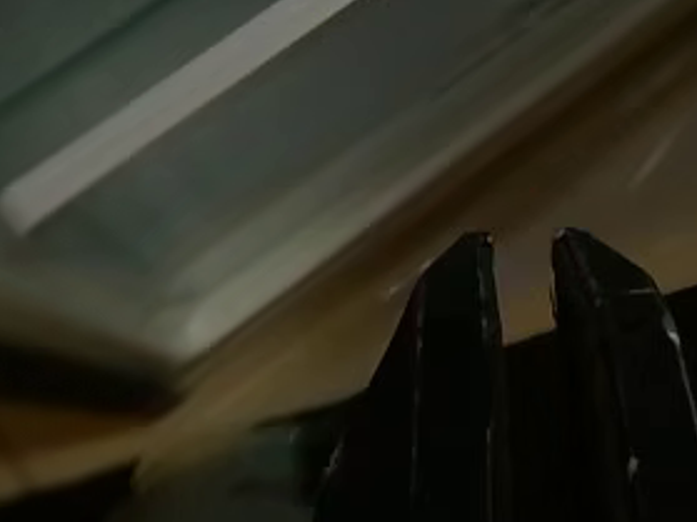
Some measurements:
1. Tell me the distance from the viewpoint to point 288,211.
approximately 44.9 cm
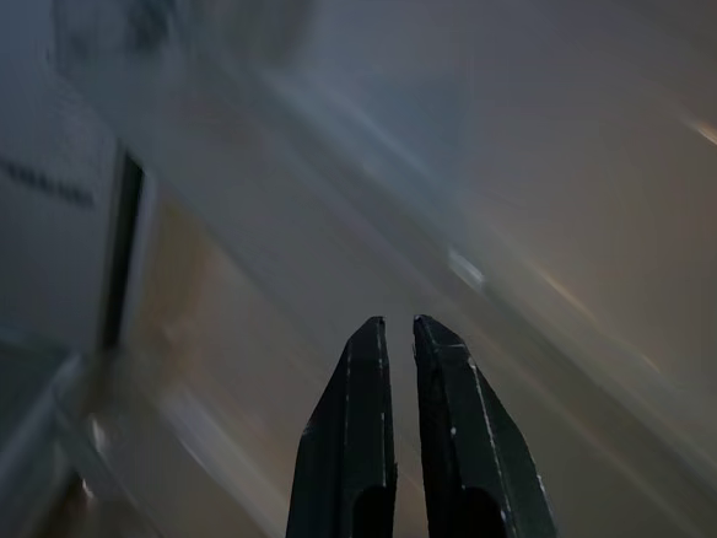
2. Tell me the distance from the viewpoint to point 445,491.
approximately 7.1 cm
